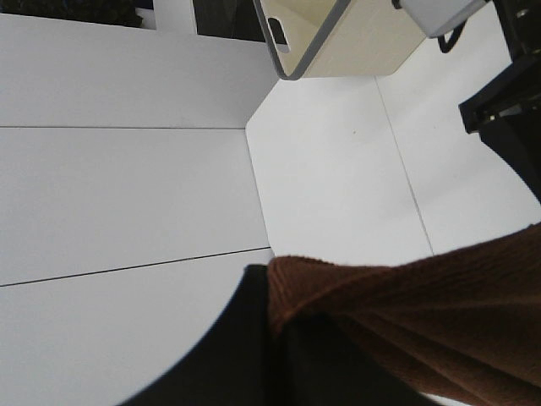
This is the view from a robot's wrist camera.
1. Locate a beige box and estimate the distance from the camera (mm).
(337, 34), 569mm
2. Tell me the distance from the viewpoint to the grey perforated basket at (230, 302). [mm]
I can't answer that: there isn't a grey perforated basket in the photo.
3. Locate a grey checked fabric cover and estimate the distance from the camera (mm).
I don't see the grey checked fabric cover anywhere in the frame.
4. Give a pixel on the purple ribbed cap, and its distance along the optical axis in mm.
I can't see the purple ribbed cap here.
5. How far apart, point to point, are pixel (438, 128) and pixel (187, 310) (mm)?
703mm.
6. Would you say pixel (82, 87) sits under 2200mm away from the camera?
Yes.
